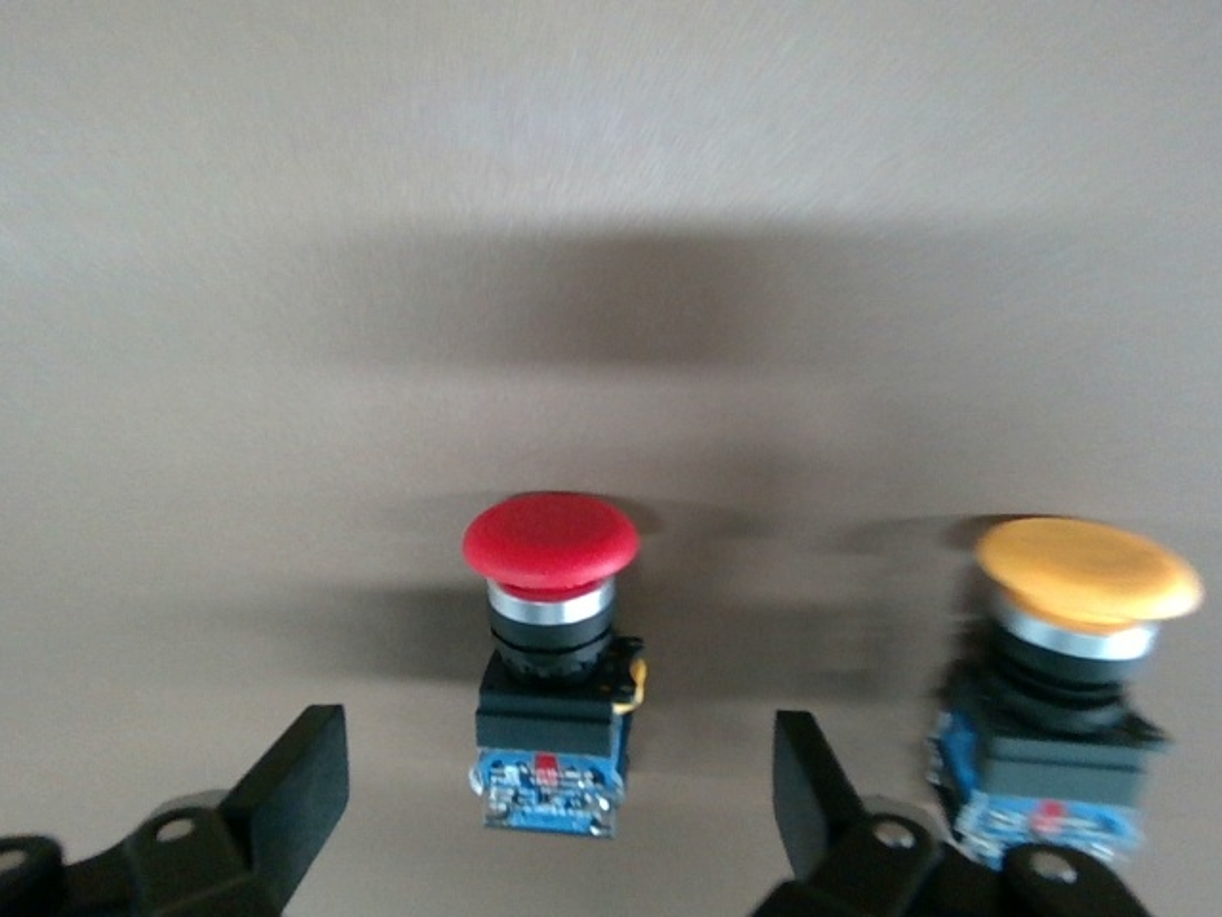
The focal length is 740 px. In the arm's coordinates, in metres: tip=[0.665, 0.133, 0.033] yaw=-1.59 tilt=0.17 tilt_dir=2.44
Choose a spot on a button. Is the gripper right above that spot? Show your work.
Button: pixel (550, 650)
Going straight down, the gripper lands at: (571, 716)
Offset right in the image ~ -0.004 m
Offset up in the image ~ 0.016 m
Image right, in the arm's axes = (cos(yaw), sin(yaw)) = (cos(-1.59), sin(-1.59)) = (-0.019, -1.000)
Image up, in the arm's axes = (-sin(yaw), cos(yaw)) = (1.000, -0.019)
Move = offset right * image right + offset up * image up = -0.004 * (-0.019, -1.000) + 0.016 * (1.000, -0.019) = (0.016, 0.004) m
New position = tip + move = (0.665, 0.133) + (0.016, 0.004) = (0.681, 0.137) m
Length of the move = sqrt(0.016**2 + 0.004**2) = 0.016 m
Lined up (within 0.02 m)? 0.016 < 0.02, so yes
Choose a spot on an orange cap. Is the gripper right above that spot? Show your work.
Orange cap: pixel (1083, 574)
Going straight down, the gripper lands at: (571, 716)
Offset right in the image ~ 0.107 m
Offset up in the image ~ 0.037 m
Image right, in the arm's axes = (cos(yaw), sin(yaw)) = (cos(-1.59), sin(-1.59)) = (-0.019, -1.000)
Image up, in the arm's axes = (-sin(yaw), cos(yaw)) = (1.000, -0.019)
Move = offset right * image right + offset up * image up = 0.107 * (-0.019, -1.000) + 0.037 * (1.000, -0.019) = (0.035, -0.108) m
New position = tip + move = (0.665, 0.133) + (0.035, -0.108) = (0.700, 0.025) m
Length of the move = sqrt(0.035**2 + (-0.108)**2) = 0.114 m
Lined up (within 0.02 m)? 0.114 >= 0.02, so no
